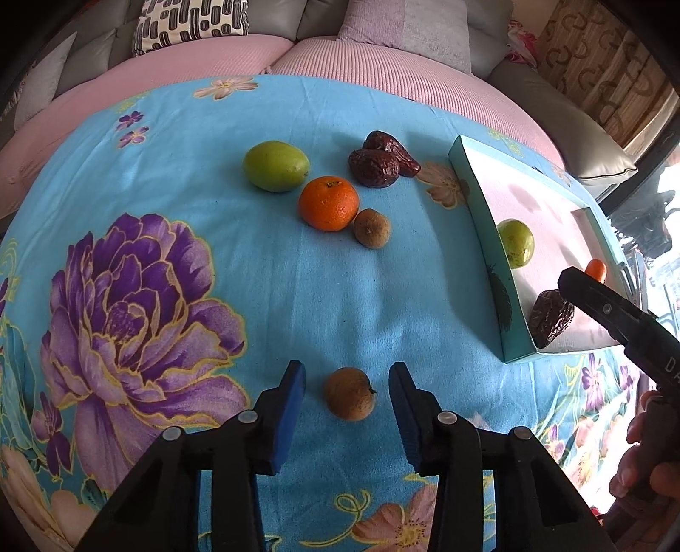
A gripper closing on the small round brown fruit @ x=349, y=394 needs an opening of about 2.3 cm.
Going straight from the soft floral cloth @ x=298, y=297 to the small round brown fruit @ x=349, y=394 covers 6.1 cm.
Between the small round brown fruit @ x=349, y=394 and the soft floral cloth @ x=298, y=297, the one that lies farther from the camera is the soft floral cloth.
